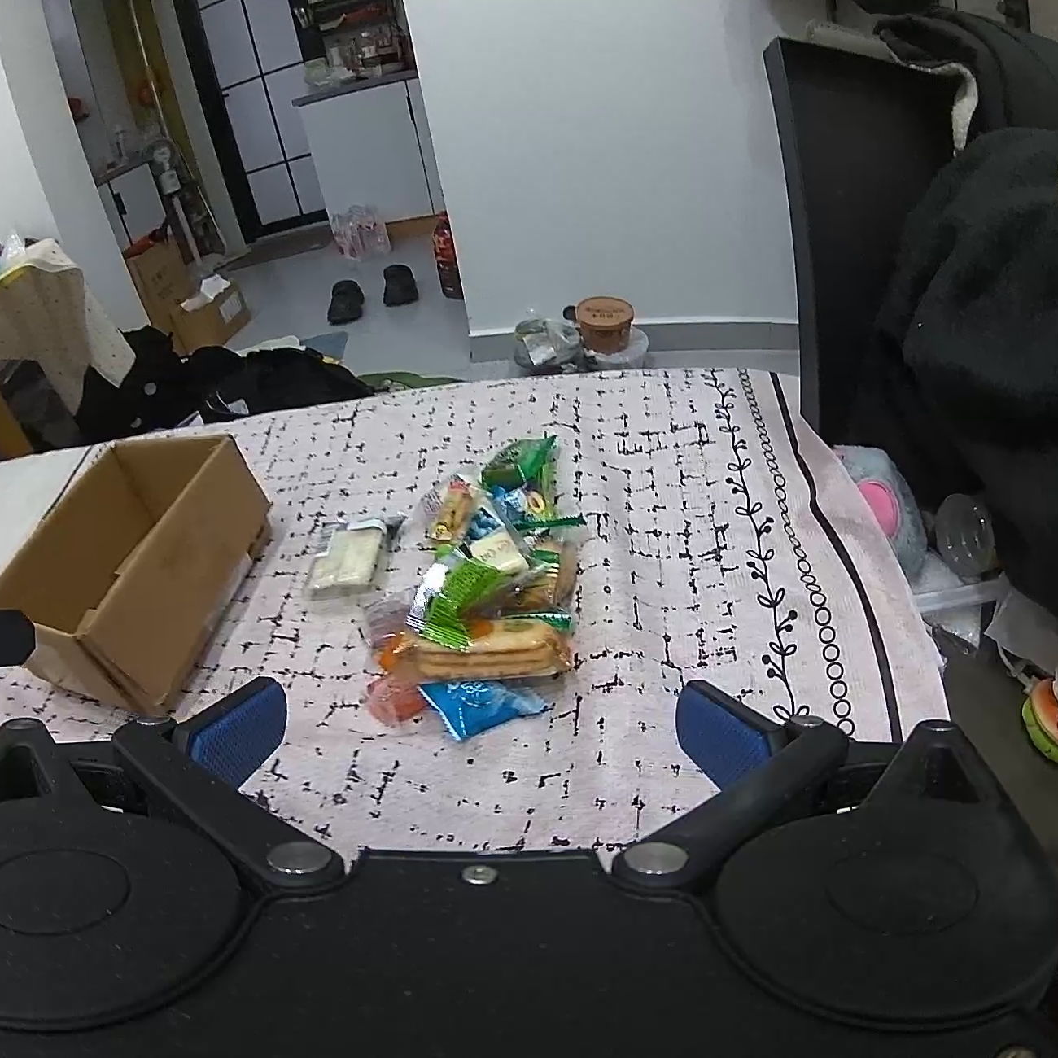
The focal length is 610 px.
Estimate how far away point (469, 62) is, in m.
1.010
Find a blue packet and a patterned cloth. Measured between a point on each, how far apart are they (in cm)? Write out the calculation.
Blue packet: pixel (473, 706), depth ≈ 32.3 cm
Patterned cloth: pixel (736, 560), depth ≈ 36.4 cm
Gap in the image plane ≈ 18.4 cm
Depth gap = 36.4 − 32.3 = 4.1 cm
Straight-line distance = √(gap in the image plane² + depth gap²) = √(18.4² + 4.1²) = 18.9 cm
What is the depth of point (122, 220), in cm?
217.6
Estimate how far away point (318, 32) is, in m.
2.079
